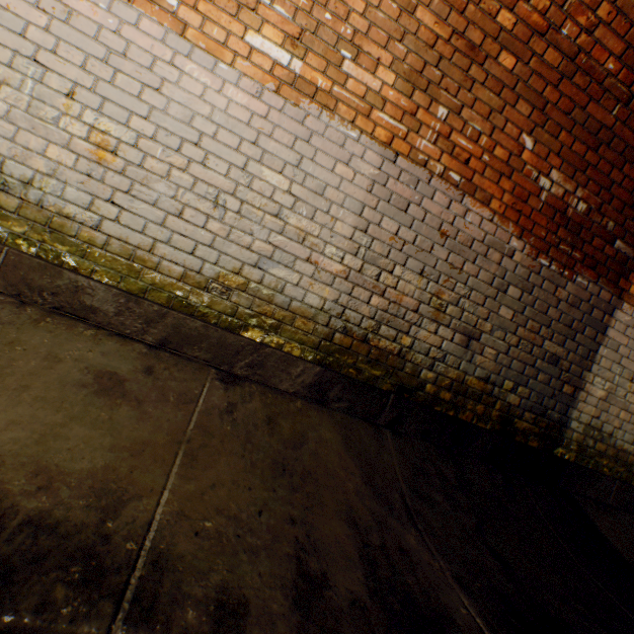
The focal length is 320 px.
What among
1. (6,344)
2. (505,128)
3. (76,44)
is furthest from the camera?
(505,128)

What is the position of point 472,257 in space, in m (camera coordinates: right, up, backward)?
(1.25, 0.48, -2.60)

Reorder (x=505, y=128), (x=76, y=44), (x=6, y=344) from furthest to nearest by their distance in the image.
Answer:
(x=505, y=128)
(x=76, y=44)
(x=6, y=344)

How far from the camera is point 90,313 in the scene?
188 centimetres

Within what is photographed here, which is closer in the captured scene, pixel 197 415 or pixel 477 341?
pixel 197 415

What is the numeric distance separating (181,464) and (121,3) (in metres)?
2.58

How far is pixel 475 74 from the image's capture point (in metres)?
2.40

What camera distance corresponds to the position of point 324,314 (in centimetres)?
233

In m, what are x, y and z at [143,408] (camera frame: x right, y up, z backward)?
(-0.83, -0.44, -1.54)

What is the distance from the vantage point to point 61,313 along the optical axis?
1.82 m

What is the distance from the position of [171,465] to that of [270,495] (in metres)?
0.44

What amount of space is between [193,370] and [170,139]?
56.5 inches

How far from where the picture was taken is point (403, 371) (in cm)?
252

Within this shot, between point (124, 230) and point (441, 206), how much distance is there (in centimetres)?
222

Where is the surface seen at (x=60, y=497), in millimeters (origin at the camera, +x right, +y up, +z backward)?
(-798, -562, -1013)

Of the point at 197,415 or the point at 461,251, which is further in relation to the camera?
the point at 461,251

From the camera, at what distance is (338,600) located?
3.50 feet

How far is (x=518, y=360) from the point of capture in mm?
2775

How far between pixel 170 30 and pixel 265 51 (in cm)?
57

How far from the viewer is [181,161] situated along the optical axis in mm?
2046

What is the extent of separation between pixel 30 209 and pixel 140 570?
201cm

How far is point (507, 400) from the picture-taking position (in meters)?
2.78
